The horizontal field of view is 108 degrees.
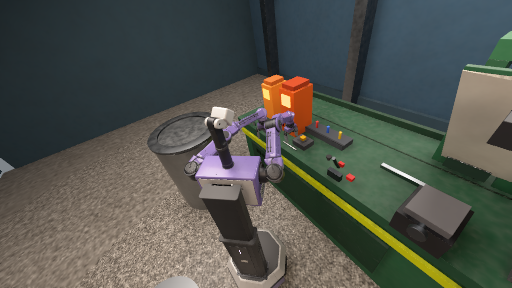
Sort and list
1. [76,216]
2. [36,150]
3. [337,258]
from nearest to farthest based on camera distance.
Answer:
[337,258]
[76,216]
[36,150]

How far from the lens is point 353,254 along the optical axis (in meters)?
1.535

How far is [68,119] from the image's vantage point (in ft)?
12.781

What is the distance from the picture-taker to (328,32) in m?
3.505

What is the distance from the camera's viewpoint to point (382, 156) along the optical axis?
142.1cm

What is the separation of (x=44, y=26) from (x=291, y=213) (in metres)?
4.953

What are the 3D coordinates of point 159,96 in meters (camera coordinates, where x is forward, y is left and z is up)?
(4.669, 2.382, 1.173)

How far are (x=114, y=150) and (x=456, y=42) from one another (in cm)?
556.6

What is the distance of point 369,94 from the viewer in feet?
11.184

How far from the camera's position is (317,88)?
4.247 meters

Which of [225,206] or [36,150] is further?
[36,150]

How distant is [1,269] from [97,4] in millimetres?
4146

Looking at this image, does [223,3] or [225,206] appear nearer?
[225,206]

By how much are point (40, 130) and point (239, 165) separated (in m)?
4.987

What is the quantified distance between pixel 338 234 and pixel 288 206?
0.690m

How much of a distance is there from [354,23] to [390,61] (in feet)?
2.636

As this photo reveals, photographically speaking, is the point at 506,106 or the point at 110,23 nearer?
the point at 506,106

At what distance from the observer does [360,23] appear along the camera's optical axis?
2739mm

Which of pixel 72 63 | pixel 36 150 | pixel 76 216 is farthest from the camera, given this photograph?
pixel 36 150

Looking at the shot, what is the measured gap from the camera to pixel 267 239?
5.572 ft

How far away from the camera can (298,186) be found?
1783 mm

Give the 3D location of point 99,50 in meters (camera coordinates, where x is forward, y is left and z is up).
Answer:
(3.701, 3.062, 1.830)

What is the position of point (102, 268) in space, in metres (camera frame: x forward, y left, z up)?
(1.976, 1.603, -1.301)
